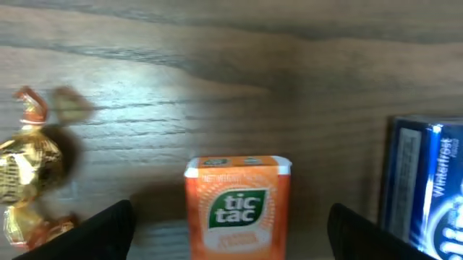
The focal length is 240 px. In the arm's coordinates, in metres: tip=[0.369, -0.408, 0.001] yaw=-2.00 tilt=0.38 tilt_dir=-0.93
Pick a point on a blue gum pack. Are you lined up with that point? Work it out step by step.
Blue gum pack: pixel (427, 191)
Spot straight below the gripper: (227, 217)
Gap right in the image ≈ 0.069 m
Gap up in the image ≈ 0.016 m
Image right, in the arm's axes = (cos(yaw), sin(yaw)) = (cos(-2.00), sin(-2.00)) = (-0.416, -0.909)
Image up, in the arm's axes = (-sin(yaw), cos(yaw)) = (0.909, -0.416)
Move = gap right × image right + gap up × image up = 0.069 × (-0.416, -0.909) + 0.016 × (0.909, -0.416) = (-0.014, -0.069) m
New position = tip + move = (0.369, -0.408) + (-0.014, -0.069) = (0.355, -0.477) m
Length of the move = √((-0.014)² + (-0.069)²) = 0.070 m
Lined up (within 0.02 m)? 0.070 ≥ 0.02, so no
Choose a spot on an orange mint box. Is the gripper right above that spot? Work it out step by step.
Orange mint box: pixel (239, 206)
Spot straight below the gripper: (227, 217)
Gap right in the image ≈ 0.003 m
Gap up in the image ≈ 0.010 m
Image right, in the arm's axes = (cos(yaw), sin(yaw)) = (cos(-2.00), sin(-2.00)) = (-0.416, -0.909)
Image up, in the arm's axes = (-sin(yaw), cos(yaw)) = (0.909, -0.416)
Move = gap right × image right + gap up × image up = 0.003 × (-0.416, -0.909) + 0.010 × (0.909, -0.416) = (0.008, -0.007) m
New position = tip + move = (0.369, -0.408) + (0.008, -0.007) = (0.377, -0.415) m
Length of the move = √(0.008² + (-0.007)²) = 0.011 m
Lined up (within 0.02 m)? 0.011 < 0.02, so yes
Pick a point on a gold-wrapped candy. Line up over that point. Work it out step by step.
Gold-wrapped candy: pixel (27, 180)
Spot straight below the gripper: (227, 217)
Gap right in the image ≈ -0.072 m
Gap up in the image ≈ 0.020 m
Image right, in the arm's axes = (cos(yaw), sin(yaw)) = (cos(-2.00), sin(-2.00)) = (-0.416, -0.909)
Image up, in the arm's axes = (-sin(yaw), cos(yaw)) = (0.909, -0.416)
Move = gap right × image right + gap up × image up = -0.072 × (-0.416, -0.909) + 0.020 × (0.909, -0.416) = (0.048, 0.057) m
New position = tip + move = (0.369, -0.408) + (0.048, 0.057) = (0.417, -0.351) m
Length of the move = √(0.048² + 0.057²) = 0.075 m
Lined up before moving (within 0.02 m)? 0.075 ≥ 0.02, so no
